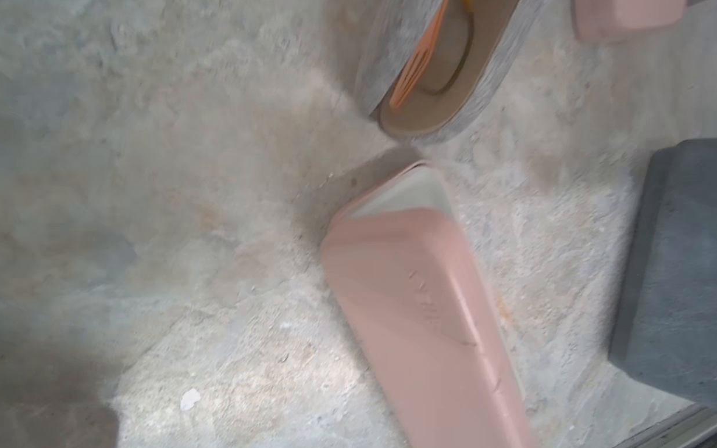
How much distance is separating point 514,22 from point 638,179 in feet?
0.66

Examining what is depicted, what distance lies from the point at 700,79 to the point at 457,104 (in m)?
0.27

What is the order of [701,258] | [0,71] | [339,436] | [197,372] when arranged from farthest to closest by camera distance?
[701,258] > [339,436] > [197,372] > [0,71]

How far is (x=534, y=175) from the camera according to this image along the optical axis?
23.6 cm

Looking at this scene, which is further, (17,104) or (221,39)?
(221,39)

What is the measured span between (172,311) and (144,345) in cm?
1.6

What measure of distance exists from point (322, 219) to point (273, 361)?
2.59 inches

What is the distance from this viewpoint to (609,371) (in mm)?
285

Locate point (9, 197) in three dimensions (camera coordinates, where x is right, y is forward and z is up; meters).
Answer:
(-0.118, 0.144, 0.008)

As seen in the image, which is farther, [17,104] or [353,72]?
[353,72]

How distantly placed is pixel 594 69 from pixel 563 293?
14.0 centimetres

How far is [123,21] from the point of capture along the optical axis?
153 millimetres

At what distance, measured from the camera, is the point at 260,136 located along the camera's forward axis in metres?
0.17

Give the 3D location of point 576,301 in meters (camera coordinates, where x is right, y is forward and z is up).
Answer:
(0.155, 0.262, -0.052)

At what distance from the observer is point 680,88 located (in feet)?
0.94

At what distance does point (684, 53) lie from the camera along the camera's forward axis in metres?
0.28

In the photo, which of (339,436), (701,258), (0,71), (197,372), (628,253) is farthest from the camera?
(628,253)

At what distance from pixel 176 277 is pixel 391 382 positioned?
0.10m

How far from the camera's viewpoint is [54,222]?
0.15 metres

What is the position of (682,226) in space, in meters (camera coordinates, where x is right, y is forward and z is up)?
(0.223, 0.251, -0.002)

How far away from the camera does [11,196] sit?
144mm

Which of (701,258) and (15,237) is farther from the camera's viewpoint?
(701,258)

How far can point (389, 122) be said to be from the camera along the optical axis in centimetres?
18.4
